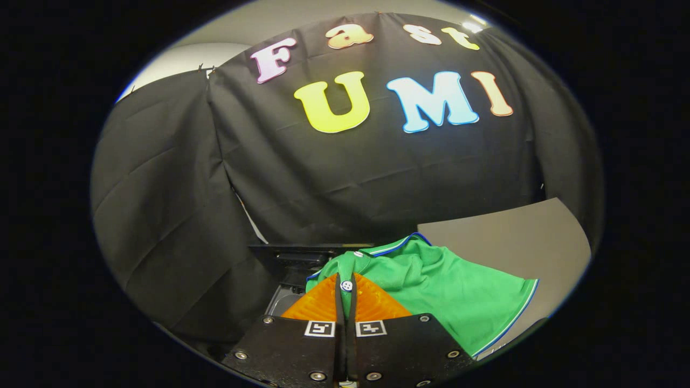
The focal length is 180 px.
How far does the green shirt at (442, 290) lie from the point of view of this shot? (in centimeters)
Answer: 11.7 cm
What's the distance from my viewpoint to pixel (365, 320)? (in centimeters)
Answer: 7.2 cm
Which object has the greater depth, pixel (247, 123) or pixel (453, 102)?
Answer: pixel (247, 123)
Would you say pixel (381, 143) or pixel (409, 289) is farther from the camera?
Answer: pixel (381, 143)
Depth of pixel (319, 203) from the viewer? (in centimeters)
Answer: 82.0 cm
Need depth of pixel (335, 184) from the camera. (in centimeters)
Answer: 78.4 cm
